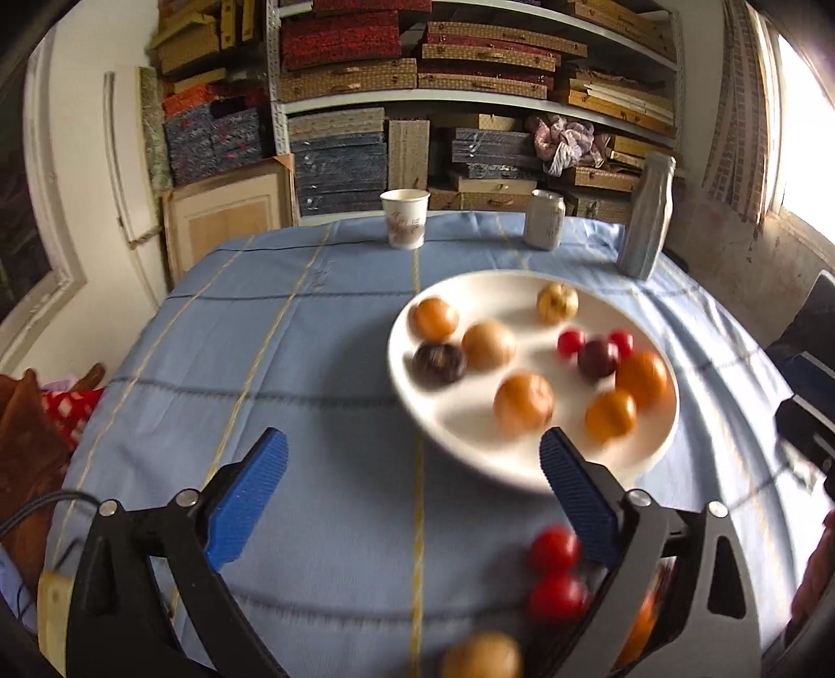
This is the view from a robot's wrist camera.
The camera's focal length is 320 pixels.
**Question:** Zoomed in at the top of this image and scrolling down, which of the paper cup or the orange-yellow fruit at (642,375) comes into view first?
**Answer:** The paper cup

**Question:** If the arm on the image's right takes whichever of the two is further right, which does it take, the paper cup or the orange-yellow fruit at (642,375)?
**Answer:** The orange-yellow fruit

**Question:** If things can only be pushed rightward in the camera's view, which of the orange-yellow fruit at (642,375) or the paper cup should be pushed to widen the gap between them?
**Answer:** The orange-yellow fruit

